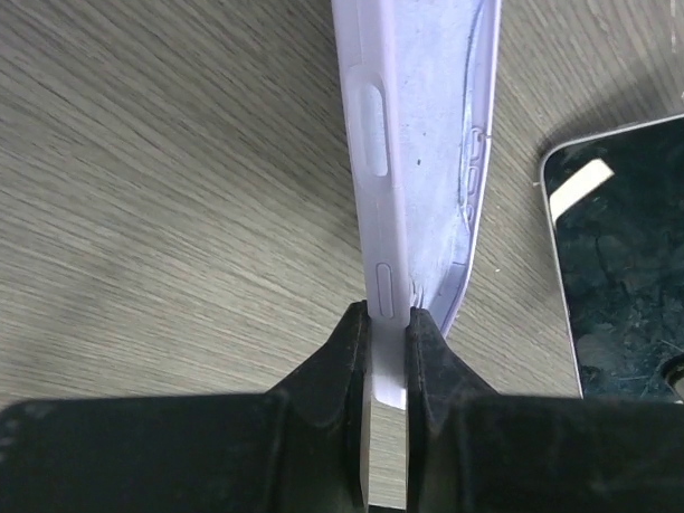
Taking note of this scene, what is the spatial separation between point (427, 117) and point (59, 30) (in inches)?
3.74

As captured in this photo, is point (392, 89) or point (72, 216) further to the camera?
point (72, 216)

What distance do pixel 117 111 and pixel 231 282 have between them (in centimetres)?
6.9

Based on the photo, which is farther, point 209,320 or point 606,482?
point 209,320

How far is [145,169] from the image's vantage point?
14.8 cm

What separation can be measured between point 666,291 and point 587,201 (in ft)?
0.172

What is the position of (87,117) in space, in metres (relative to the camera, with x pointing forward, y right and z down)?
(0.136, -0.067, -0.037)

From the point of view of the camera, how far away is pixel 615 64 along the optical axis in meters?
0.168

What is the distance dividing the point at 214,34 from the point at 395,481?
0.288 meters

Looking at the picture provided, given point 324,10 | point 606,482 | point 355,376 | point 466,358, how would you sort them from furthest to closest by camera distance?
point 466,358
point 324,10
point 355,376
point 606,482

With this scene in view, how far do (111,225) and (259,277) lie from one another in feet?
0.171

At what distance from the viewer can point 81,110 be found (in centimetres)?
13.4

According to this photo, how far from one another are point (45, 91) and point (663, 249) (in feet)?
0.701

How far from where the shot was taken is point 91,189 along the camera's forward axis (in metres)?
0.148

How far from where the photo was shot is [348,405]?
0.248 ft

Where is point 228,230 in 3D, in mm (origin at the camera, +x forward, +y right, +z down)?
(168, -38, -9)

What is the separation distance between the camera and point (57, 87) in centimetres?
13.0

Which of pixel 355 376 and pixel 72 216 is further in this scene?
pixel 72 216

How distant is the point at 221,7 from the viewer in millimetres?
127

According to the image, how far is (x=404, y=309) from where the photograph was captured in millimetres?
118

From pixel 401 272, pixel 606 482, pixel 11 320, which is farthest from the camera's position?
pixel 11 320

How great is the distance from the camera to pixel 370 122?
0.096 meters

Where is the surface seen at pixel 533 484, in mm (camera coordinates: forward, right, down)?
(29, 12, 14)
